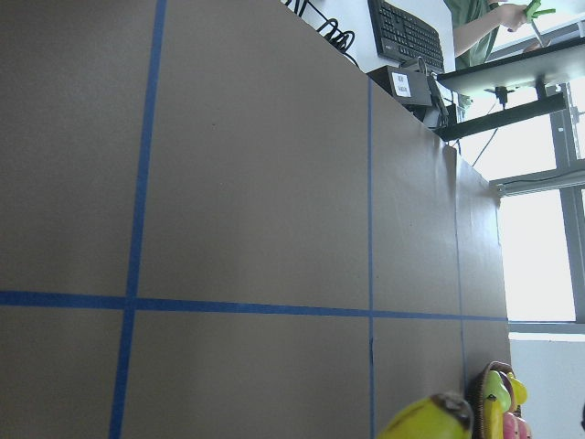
Guess how far the point at (258, 402) is from the lens. around 44.1 centimetres
Do you think the point at (249, 390) or the point at (460, 343) is closer to the camera? the point at (249, 390)
What's the range from the camera to the point at (483, 246)? around 111.8 centimetres
distance the point at (245, 327) and the point at (460, 343) around 64.3 centimetres
